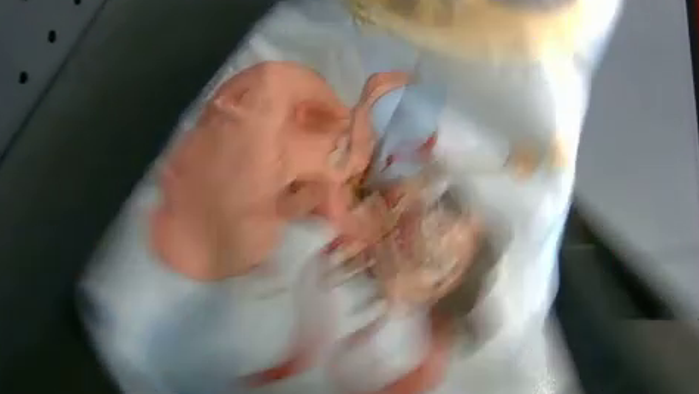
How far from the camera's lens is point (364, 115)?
4.10 inches

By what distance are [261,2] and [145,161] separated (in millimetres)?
109

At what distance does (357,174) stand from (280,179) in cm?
1.5

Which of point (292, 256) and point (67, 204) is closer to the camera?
point (292, 256)

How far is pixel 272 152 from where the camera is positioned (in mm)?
98

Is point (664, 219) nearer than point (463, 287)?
No

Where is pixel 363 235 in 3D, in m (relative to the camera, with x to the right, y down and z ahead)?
(0.002, 0.007, 0.092)

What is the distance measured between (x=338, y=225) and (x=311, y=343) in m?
0.022

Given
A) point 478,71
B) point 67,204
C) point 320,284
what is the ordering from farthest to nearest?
1. point 67,204
2. point 478,71
3. point 320,284

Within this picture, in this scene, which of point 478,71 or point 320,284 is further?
point 478,71

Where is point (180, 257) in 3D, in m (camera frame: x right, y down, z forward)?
(-0.032, 0.012, 0.091)

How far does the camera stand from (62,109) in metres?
0.215

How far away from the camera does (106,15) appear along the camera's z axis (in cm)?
24.3

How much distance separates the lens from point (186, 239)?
0.303ft

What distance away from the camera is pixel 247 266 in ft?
0.295

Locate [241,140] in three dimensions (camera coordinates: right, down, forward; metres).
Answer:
(-0.022, -0.011, 0.099)

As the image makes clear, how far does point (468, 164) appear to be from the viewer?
0.100 metres

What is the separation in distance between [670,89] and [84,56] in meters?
0.272

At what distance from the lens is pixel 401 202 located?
0.095 m

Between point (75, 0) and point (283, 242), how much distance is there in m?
0.215

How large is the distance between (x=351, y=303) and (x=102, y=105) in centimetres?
18.3

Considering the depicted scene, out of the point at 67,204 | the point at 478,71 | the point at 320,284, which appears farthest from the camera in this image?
the point at 67,204

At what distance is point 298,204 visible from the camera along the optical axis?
0.309ft
